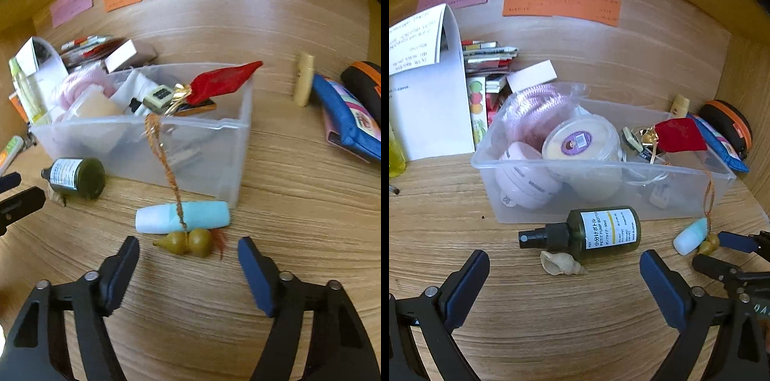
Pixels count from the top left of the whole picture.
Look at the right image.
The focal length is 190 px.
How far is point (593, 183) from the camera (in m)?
0.139
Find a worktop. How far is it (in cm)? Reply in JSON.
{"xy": [534, 323], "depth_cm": 11.3}
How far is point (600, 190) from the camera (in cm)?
14.7
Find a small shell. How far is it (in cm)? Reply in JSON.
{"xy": [561, 263], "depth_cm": 13.7}
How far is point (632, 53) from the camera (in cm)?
27.0
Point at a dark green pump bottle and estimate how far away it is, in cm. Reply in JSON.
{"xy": [590, 235], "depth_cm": 12.9}
